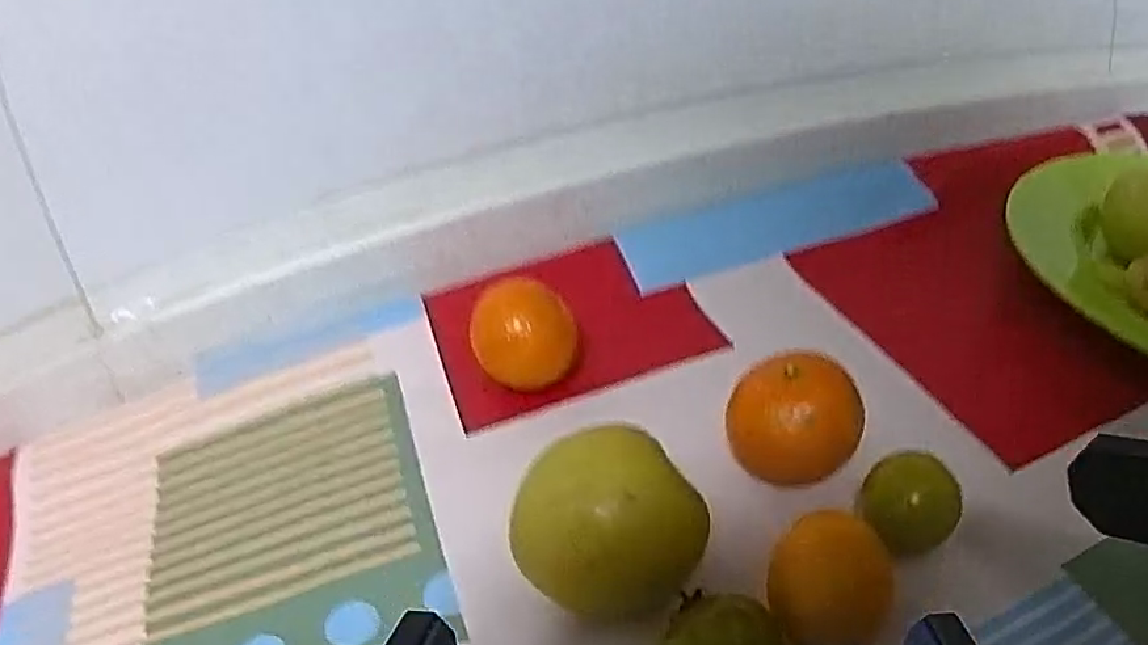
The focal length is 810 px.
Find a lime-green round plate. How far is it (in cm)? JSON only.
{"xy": [1050, 227], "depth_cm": 33.5}
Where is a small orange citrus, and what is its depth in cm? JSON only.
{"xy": [525, 334], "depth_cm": 27.3}
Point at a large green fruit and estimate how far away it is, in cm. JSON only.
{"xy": [605, 530], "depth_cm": 19.0}
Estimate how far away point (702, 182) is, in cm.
35.7
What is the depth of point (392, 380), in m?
0.300
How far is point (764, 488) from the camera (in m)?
0.247
